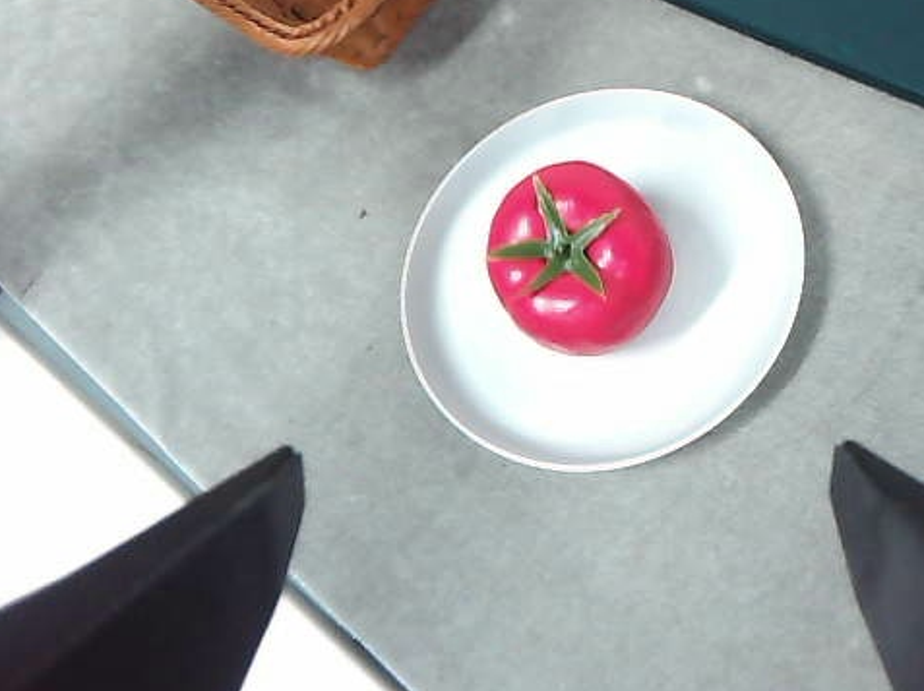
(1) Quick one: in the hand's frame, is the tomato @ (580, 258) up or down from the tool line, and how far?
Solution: down 4.9cm
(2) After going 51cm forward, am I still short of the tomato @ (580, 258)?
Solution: no
